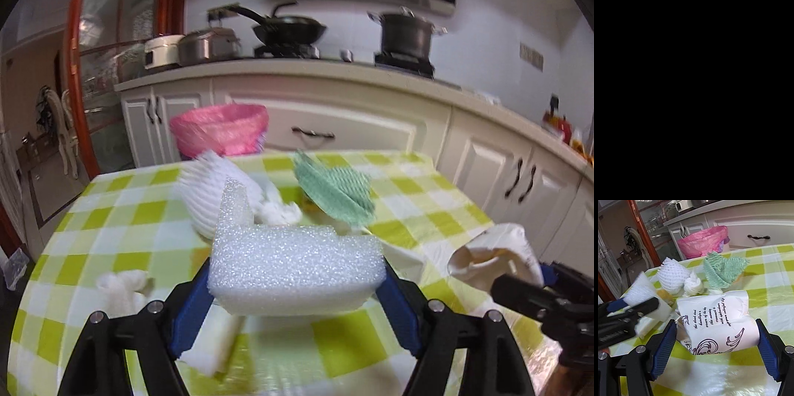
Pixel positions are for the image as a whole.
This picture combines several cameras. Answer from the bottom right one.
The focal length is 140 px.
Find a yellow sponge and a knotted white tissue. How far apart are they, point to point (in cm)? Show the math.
Yellow sponge: pixel (665, 295), depth ≈ 30.7 cm
Knotted white tissue: pixel (693, 285), depth ≈ 32.8 cm
Offset in the image plane ≈ 6.8 cm
Depth offset = 32.8 − 30.7 = 2.1 cm
Total distance = √(offset in the image plane² + depth offset²) = √(6.8² + 2.1²) = 7.1 cm
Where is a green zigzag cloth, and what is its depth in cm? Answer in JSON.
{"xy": [723, 269], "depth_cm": 32.1}
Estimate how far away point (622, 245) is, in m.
4.418
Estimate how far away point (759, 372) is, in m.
0.154
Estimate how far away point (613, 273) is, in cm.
235.1
